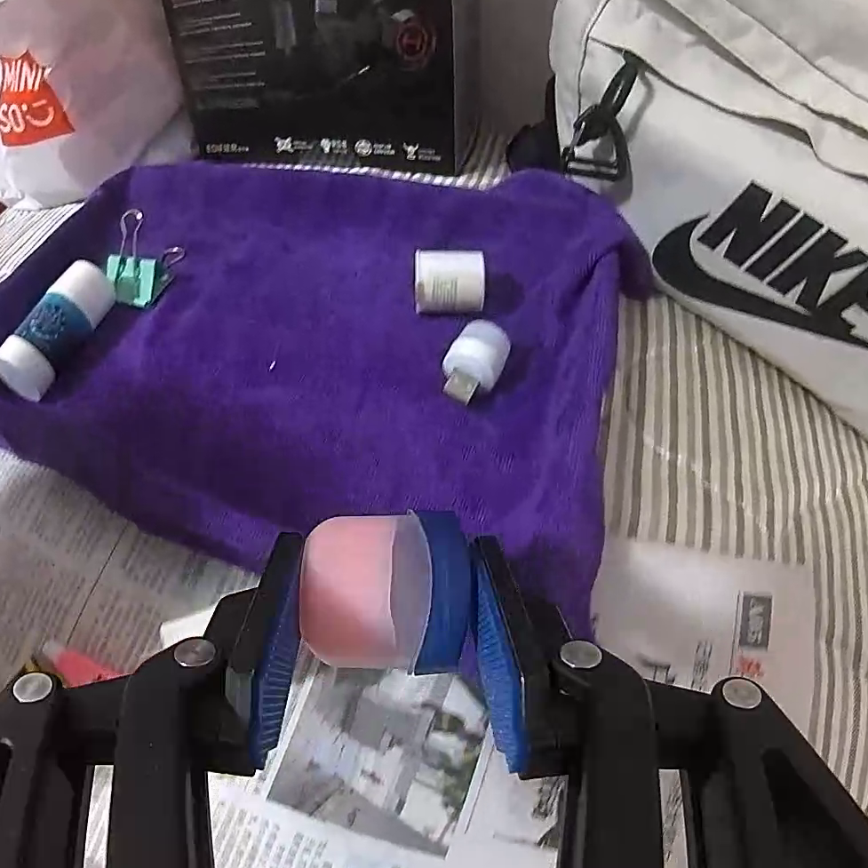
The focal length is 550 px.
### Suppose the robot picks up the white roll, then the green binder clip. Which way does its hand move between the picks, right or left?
left

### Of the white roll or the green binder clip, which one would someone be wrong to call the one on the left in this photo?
the white roll

